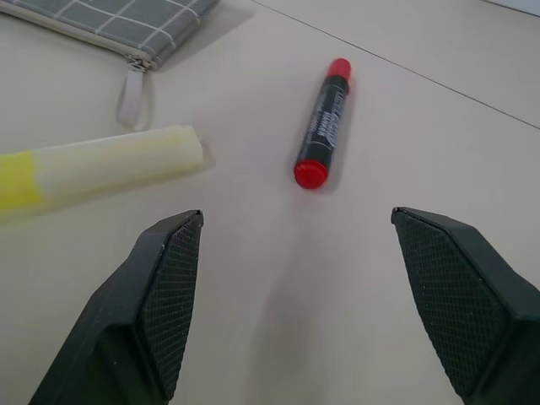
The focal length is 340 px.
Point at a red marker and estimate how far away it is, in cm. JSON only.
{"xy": [312, 168], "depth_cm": 17.5}
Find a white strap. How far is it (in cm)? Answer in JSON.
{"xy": [130, 101], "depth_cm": 20.5}
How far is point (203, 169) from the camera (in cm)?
17.8
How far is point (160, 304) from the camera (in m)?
0.065
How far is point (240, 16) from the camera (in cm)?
30.3
